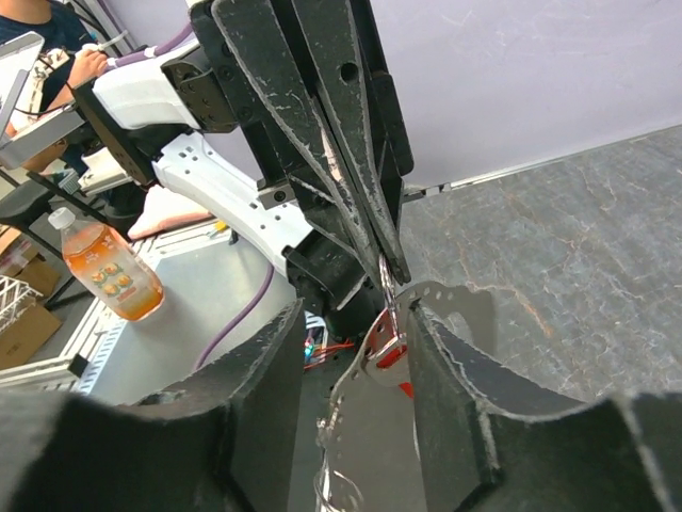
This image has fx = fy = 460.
true width of the orange bottle (cm) ... 8.3
